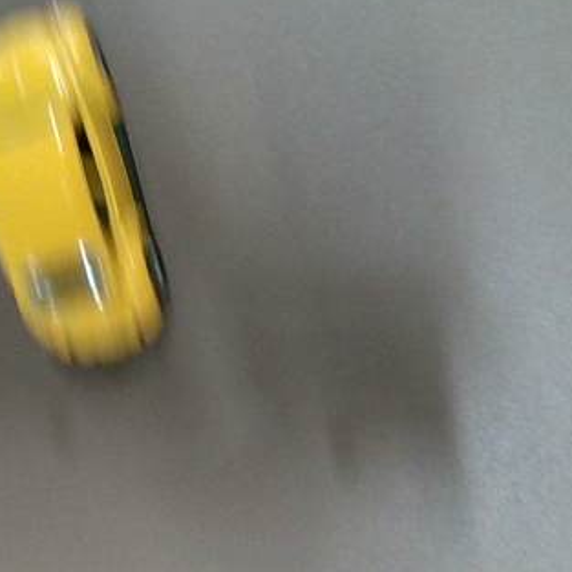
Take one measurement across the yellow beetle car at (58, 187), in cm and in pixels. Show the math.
Actual size: about 12.5 cm
Edge pixels: (11, 14), (107, 363)
Size in pixels = sqrt((107 - 11)^2 + (363 - 14)^2) = 362 px
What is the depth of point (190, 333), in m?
0.235
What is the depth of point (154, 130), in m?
0.233
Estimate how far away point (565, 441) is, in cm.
21.2
